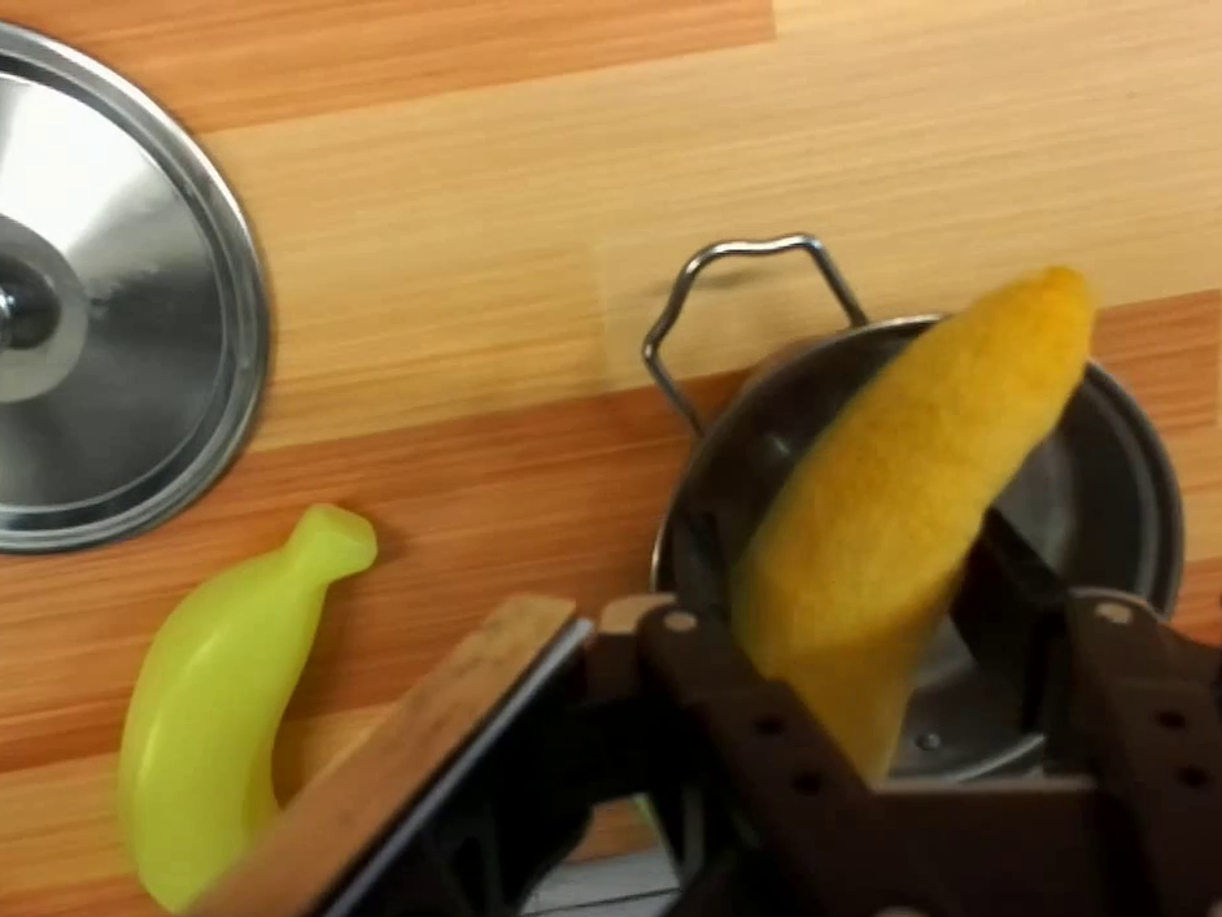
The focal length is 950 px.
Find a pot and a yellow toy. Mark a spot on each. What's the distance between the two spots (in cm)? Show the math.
Pot: at (1090, 497), depth ≈ 19.5 cm
Yellow toy: at (238, 633), depth ≈ 18.7 cm
Difference across the image ≈ 17.3 cm
Depth difference = 19.5 - 18.7 = 0.8 cm
Distance = √(difference across the image² + depth difference²) = √(17.3² + 0.8²) = 17.3 cm
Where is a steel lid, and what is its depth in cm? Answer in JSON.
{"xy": [64, 309], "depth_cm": 18.2}
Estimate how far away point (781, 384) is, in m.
0.18
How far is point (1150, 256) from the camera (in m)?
0.20
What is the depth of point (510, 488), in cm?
20.5
